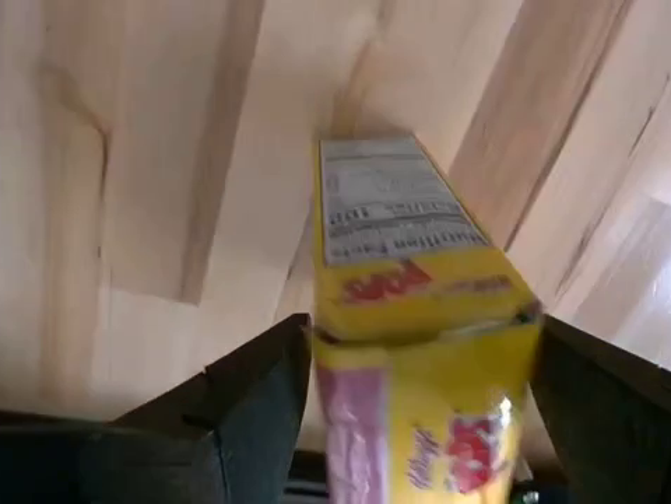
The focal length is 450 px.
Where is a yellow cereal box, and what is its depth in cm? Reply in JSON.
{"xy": [424, 333], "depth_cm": 7.8}
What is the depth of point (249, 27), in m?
0.164
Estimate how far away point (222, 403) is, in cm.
6.3
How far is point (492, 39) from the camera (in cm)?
17.4
